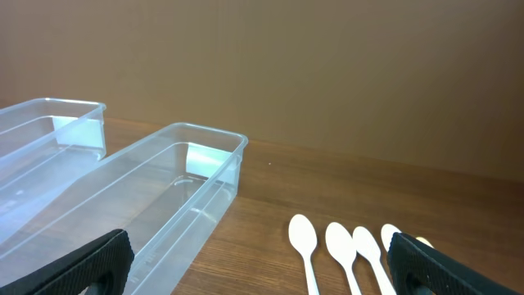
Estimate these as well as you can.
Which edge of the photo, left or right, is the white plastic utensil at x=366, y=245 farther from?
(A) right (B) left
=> B
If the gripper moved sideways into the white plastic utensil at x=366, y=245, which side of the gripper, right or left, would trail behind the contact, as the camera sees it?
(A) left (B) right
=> A
